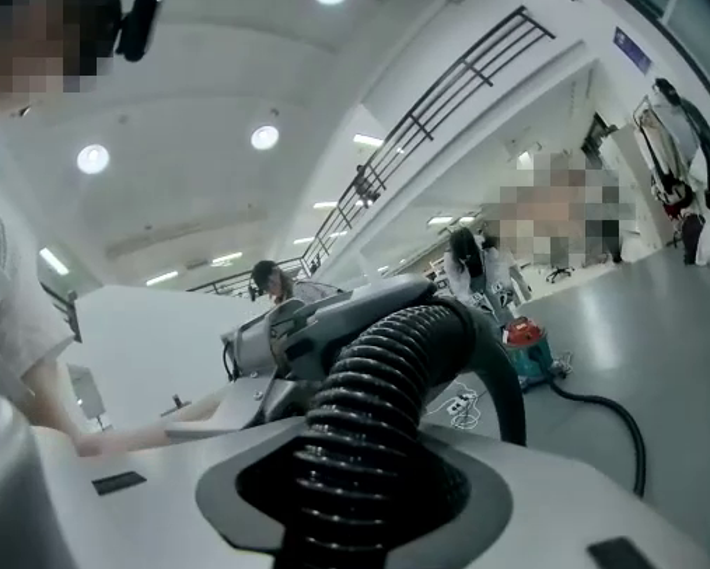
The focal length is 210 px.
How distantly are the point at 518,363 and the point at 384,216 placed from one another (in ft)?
11.868

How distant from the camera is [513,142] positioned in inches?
133.88

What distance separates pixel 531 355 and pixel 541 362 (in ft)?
0.334

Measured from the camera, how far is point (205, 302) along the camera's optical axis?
147.16 inches

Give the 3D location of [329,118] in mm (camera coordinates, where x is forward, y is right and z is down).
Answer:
(4447, -580, -3938)

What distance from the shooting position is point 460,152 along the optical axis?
2852 mm

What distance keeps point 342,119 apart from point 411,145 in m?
1.885

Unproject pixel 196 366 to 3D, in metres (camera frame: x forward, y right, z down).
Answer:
(3.074, -2.843, 1.379)

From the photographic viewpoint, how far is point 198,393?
2.862m

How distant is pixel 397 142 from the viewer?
3.622m

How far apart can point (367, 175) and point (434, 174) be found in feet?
5.617

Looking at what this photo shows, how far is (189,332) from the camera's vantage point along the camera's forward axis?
3286 mm

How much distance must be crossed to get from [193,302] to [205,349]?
99.7 centimetres

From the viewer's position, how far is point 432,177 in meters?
3.309

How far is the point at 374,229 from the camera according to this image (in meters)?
4.522

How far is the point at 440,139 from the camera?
114.69 inches

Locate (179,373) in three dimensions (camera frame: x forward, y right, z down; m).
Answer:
(2.837, -3.054, 1.441)
